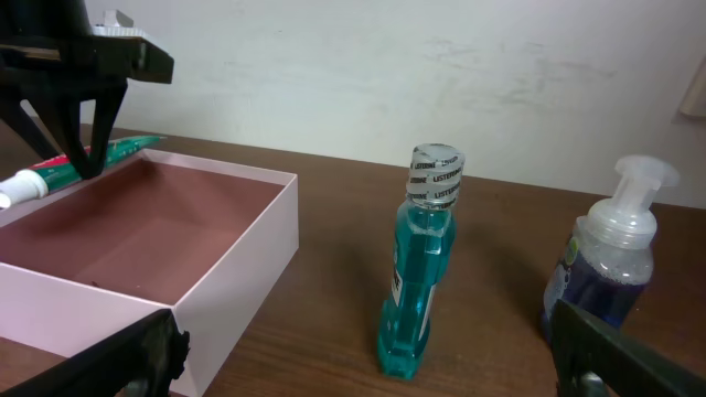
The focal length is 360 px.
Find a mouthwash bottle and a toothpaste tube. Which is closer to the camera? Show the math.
Mouthwash bottle: pixel (425, 231), depth ≈ 21.2 cm
Toothpaste tube: pixel (50, 175), depth ≈ 25.7 cm
Comparison: 21.2 < 25.7
Closer to the camera: mouthwash bottle
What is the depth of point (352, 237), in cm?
43.6
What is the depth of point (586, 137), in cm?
54.5
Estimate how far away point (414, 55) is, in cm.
54.3
